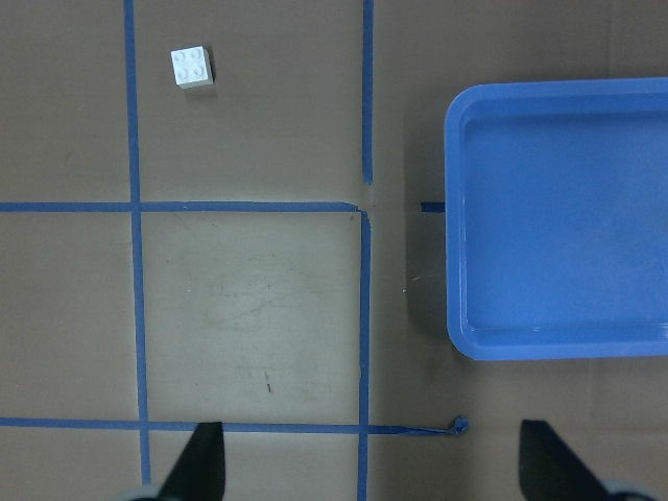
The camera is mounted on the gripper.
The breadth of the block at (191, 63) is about 0.04 metres.
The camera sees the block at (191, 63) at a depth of 0.48 metres.
